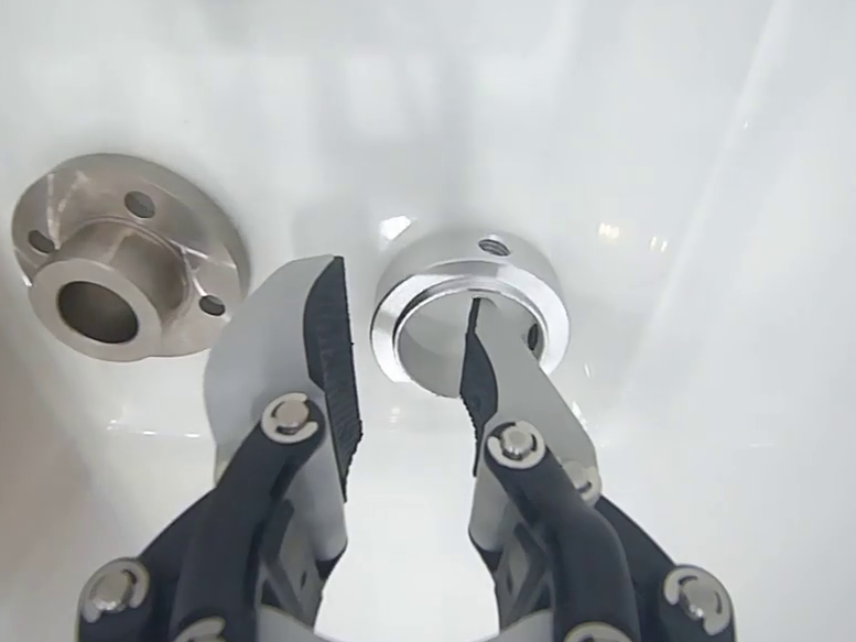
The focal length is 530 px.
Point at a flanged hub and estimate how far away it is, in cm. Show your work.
Position in the image: (128, 270)
Opposite edges: (117, 155), (144, 358)
Size in pixels = √((144 - 117)² + (358 - 155)²) = 205 px
Actual size ≈ 4.6 cm
Distance = focal length · actual size / size in pixels = 530 · 4.6 / 205 = 11.9 cm
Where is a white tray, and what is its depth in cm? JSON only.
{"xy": [711, 56], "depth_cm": 10.1}
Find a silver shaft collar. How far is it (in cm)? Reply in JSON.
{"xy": [468, 249], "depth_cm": 12.1}
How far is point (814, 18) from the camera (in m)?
0.095
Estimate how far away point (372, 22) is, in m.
0.099
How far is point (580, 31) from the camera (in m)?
0.099
